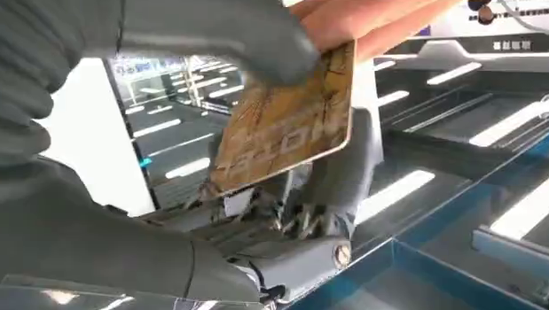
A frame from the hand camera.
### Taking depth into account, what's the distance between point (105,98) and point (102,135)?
About 25.8 cm.

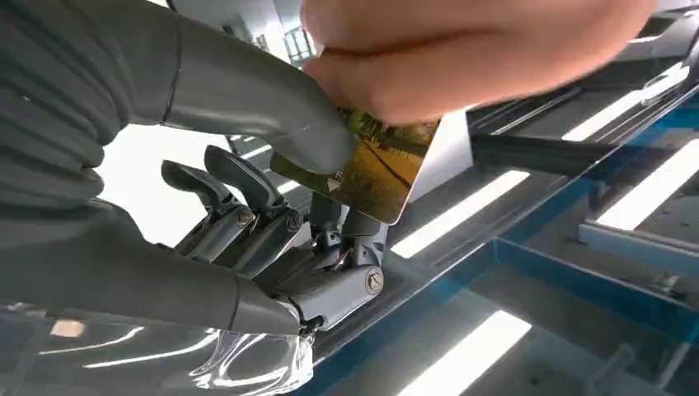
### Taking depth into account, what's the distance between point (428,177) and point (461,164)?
About 46.5 cm.

